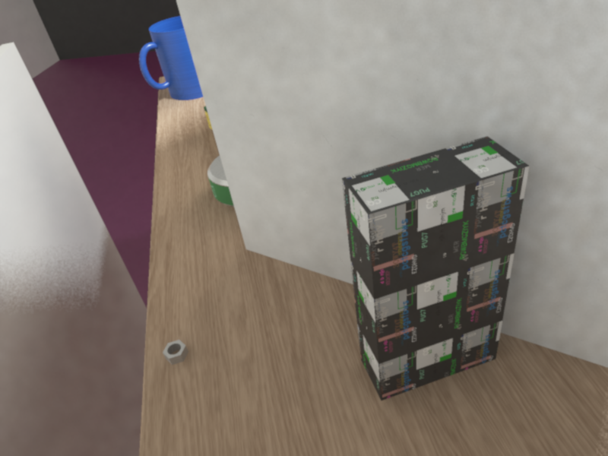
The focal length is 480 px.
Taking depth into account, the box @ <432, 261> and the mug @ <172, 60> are 25 inches apart.
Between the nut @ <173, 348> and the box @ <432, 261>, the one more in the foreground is the box.
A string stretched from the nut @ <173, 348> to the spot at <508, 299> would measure 10 inches.
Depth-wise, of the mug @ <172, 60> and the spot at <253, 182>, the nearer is the spot at <253, 182>.
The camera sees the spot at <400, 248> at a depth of 10 inches.
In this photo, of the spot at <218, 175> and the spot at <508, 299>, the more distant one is the spot at <218, 175>.
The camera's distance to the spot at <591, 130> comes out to 10 inches.
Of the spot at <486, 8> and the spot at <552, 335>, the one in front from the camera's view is the spot at <486, 8>.
